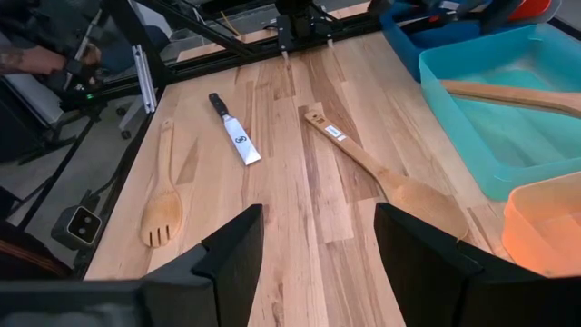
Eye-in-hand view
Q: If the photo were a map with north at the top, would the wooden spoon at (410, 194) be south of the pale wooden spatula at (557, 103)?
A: yes
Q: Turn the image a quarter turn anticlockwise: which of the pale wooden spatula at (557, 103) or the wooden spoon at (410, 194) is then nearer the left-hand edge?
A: the pale wooden spatula
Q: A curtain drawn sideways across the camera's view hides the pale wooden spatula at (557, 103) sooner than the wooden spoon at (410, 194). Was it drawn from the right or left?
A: right
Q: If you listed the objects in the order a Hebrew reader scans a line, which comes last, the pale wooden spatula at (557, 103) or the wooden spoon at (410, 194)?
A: the wooden spoon
